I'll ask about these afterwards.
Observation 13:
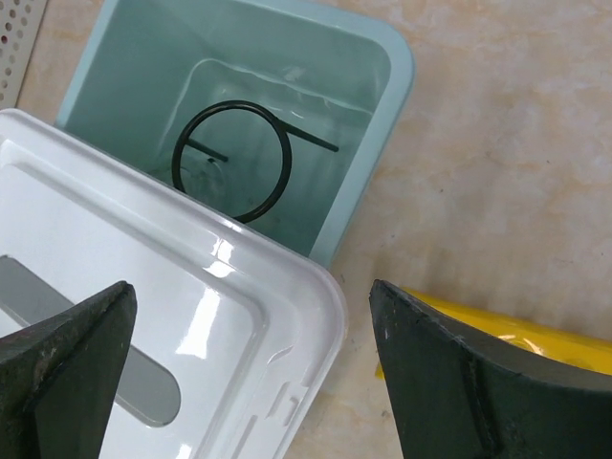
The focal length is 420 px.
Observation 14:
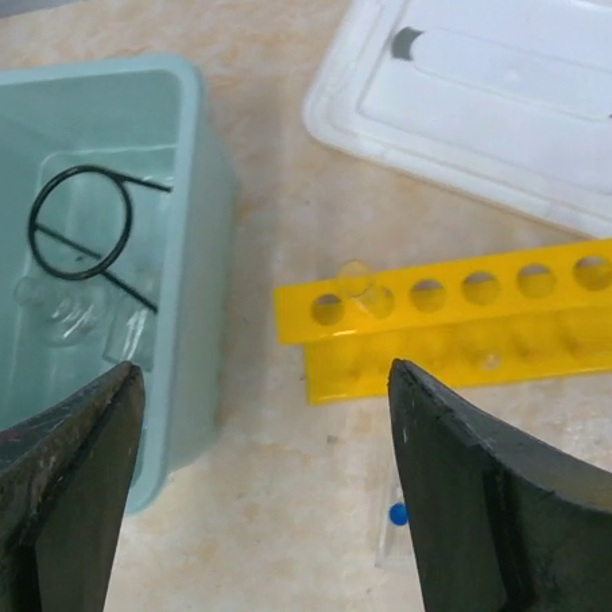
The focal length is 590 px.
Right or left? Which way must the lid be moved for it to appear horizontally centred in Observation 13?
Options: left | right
right
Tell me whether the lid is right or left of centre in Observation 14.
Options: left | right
right
